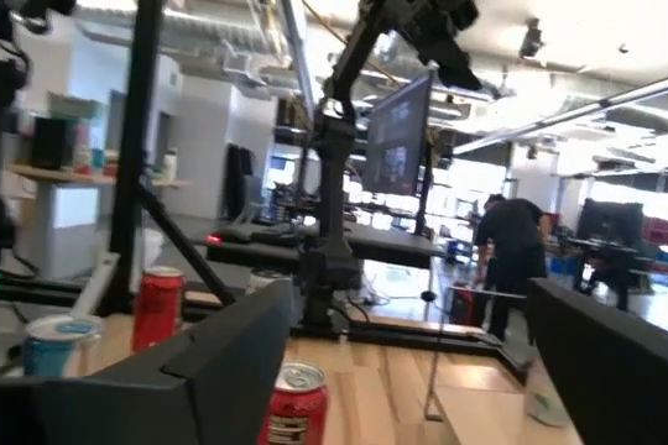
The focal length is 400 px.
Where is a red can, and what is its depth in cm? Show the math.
Location: (157, 304)
Edges: (135, 307), (179, 313)
Apparent size = sqrt((179 - 135)**2 + (313 - 307)**2) = 44 px
Real size ~ 5.9 cm
Distance = focal length * real size / apparent size = 400 * 5.9 / 44 = 53.6 cm
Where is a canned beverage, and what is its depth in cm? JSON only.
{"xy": [63, 335], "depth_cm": 31.6}
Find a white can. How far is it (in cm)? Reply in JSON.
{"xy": [544, 407], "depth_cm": 47.3}
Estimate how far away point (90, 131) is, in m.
2.105
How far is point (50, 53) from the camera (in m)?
4.160
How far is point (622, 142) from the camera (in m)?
4.900
